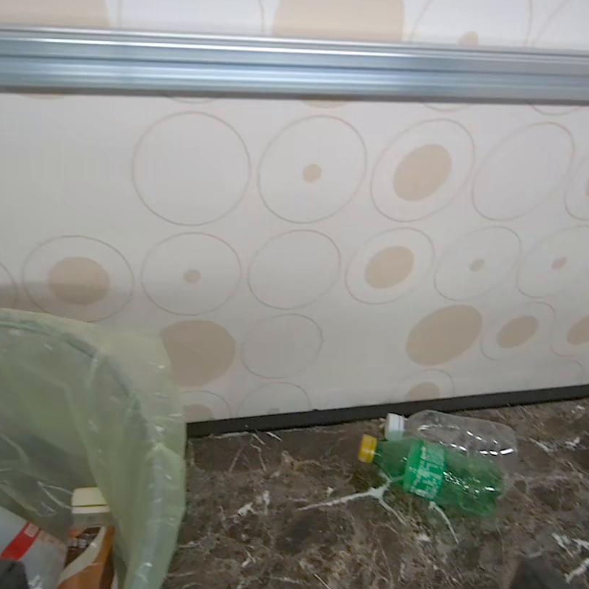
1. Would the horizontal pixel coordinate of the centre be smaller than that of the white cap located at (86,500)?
no
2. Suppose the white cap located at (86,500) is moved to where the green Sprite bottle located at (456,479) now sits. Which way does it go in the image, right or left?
right
